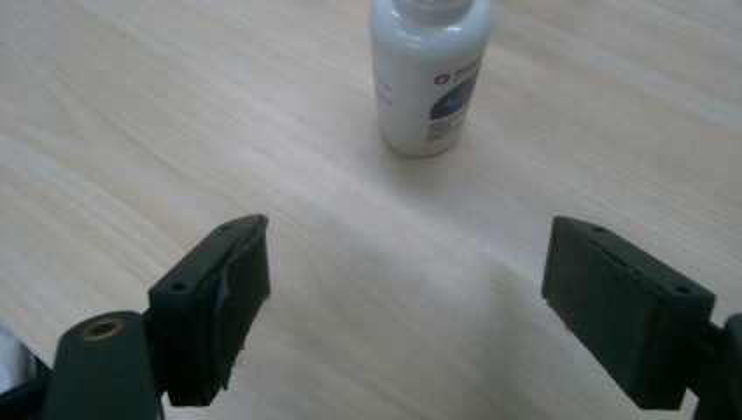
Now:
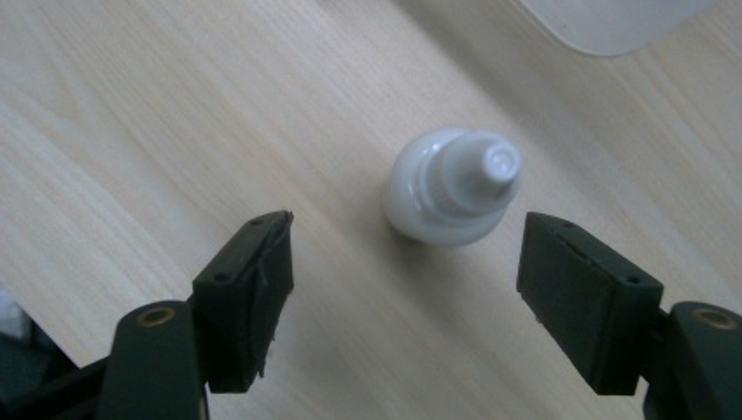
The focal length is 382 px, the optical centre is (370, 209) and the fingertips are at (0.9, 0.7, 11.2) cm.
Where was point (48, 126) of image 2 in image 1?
[46, 145]
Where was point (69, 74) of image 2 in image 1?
[67, 99]
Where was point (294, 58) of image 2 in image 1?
[271, 39]
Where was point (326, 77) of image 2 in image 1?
[302, 46]
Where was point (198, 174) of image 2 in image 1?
[193, 152]
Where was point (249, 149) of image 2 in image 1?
[240, 119]
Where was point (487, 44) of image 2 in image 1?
out of view
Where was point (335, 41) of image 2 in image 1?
[304, 19]
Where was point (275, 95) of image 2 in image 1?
[258, 71]
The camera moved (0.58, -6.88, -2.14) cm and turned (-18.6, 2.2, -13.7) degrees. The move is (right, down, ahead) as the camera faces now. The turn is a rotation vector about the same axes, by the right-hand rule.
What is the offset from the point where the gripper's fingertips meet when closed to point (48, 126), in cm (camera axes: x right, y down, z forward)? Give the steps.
Same point in image 1: (46, 145)
Lens distortion: small
With the camera's turn undone = (46, 145) rotated by (18.6, -2.2, 13.7) degrees = (10, -97)
Disparity in y = -97 − 126 = -223 px
Pixels from centre = -97 − 209 = -306 px
Depth = (focal length × move down − pixels from centre × move ahead) ÷ disparity = (382 × (-6.88) − (-306) × (-2.14)) ÷ (-223) = (-2628.16 − 654.84) ÷ (-223) = -3283 ÷ (-223) = 14.7 cm
Right of the camera = (x − centre x) × depth ÷ focal length = (48 − 370) × 14.7 ÷ 382 = -12.4 cm
Down from the camera = (y − centre y) × depth ÷ focal length = (126 − 209) × 14.7 ÷ 382 = -3.2 cm
Offset = (right, down, depth) − fingertips = (-12.4, -3.2, 14.7) − (0.9, 0.7, 11.2) = (-13.3, -3.9, 3.5) cm
Between the fingers? no
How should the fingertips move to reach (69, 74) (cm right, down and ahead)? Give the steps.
Same point in image 1: (67, 99)
Lens distortion: small
With the camera's turn undone = (67, 99) rotated by (18.6, -2.2, 13.7) degrees = (34, -157)
Disparity in y = -157 − 74 = -231 px
Pixels from centre = -157 − 209 = -366 px
Depth = (focal length × move down − pixels from centre × move ahead) ÷ disparity = (382 × (-6.88) − (-366) × (-2.14)) ÷ (-231) = (-2628.16 − 783.24) ÷ (-231) = -3411.4 ÷ (-231) = 14.8 cm
Right of the camera ≈ -11.8 cm
Down from the camera ≈ -5.3 cm
Offset = (right, down, depth) − fingertips = (-11.8, -5.3, 14.8) − (0.9, 0.7, 11.2) = (-12.7, -6.0, 3.6) cm
Between the fingers? no
